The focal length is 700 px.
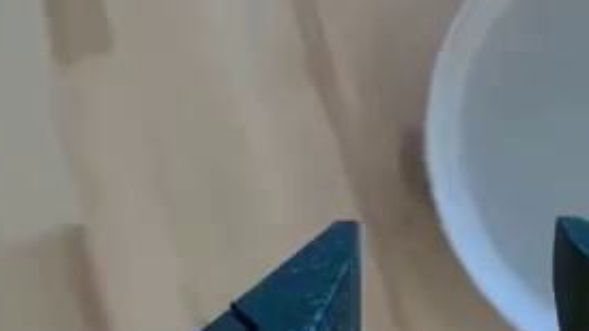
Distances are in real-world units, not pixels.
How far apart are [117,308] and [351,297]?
258 millimetres

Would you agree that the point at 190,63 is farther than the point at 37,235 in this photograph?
No

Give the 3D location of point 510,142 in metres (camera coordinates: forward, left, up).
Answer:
(0.269, -0.086, 0.009)

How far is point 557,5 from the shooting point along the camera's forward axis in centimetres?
26.1

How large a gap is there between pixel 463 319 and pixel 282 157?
0.329ft

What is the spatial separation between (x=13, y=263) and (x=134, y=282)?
0.201 ft

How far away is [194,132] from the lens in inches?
12.32

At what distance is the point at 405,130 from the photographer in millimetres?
284

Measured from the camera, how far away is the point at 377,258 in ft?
0.949

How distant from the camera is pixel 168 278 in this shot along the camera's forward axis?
319mm

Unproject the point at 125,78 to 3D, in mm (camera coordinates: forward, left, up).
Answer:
(323, 73, 39)

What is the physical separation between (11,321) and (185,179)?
0.358ft

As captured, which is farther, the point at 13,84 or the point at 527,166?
the point at 13,84

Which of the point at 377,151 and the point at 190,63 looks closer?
the point at 377,151

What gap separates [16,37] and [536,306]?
0.260 metres

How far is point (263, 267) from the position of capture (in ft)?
1.002

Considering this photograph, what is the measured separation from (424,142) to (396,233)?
0.145ft

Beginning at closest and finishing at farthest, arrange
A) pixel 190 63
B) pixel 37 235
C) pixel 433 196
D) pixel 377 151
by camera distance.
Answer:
1. pixel 433 196
2. pixel 377 151
3. pixel 190 63
4. pixel 37 235

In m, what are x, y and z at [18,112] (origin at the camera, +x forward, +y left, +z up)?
(0.341, 0.125, 0.025)

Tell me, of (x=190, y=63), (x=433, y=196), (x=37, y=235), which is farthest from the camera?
(x=37, y=235)

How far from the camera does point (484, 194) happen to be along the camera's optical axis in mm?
272

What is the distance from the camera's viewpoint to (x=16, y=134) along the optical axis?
34.1cm

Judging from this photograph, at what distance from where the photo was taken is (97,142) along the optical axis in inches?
12.92
